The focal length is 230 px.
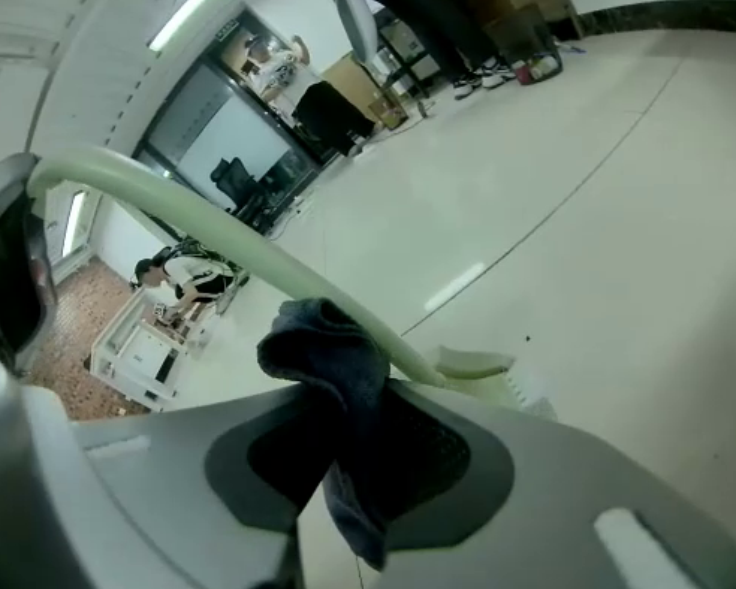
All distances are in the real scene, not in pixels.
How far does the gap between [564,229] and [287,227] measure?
184.0cm

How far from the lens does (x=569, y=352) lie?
17.6cm

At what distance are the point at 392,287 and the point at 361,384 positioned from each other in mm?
334

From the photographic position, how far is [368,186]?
0.923m

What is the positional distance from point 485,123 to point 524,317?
67.6cm

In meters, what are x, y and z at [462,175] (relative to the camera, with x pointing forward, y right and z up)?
(0.472, 0.230, 0.281)

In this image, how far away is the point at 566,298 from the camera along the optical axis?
201 millimetres

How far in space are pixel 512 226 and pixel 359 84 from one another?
3160 mm

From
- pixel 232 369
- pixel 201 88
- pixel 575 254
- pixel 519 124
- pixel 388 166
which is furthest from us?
pixel 201 88

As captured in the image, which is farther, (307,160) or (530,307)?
(307,160)

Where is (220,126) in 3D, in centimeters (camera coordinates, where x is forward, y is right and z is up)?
(246.2, -222.5, 246.2)

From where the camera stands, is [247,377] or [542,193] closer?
[542,193]

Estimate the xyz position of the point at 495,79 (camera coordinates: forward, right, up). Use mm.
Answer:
(634, 555, 901)

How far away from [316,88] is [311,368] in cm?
229.5

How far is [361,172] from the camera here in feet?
3.922

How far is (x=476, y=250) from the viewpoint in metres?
0.329

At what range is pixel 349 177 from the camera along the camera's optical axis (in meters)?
1.351

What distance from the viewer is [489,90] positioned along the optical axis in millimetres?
699

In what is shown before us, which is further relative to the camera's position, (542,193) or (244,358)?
(244,358)

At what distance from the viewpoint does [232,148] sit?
2694 mm

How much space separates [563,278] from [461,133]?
2.197 ft

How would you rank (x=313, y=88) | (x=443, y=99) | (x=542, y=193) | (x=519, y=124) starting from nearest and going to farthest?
(x=542, y=193) < (x=519, y=124) < (x=443, y=99) < (x=313, y=88)

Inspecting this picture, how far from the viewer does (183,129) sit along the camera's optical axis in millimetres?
2314
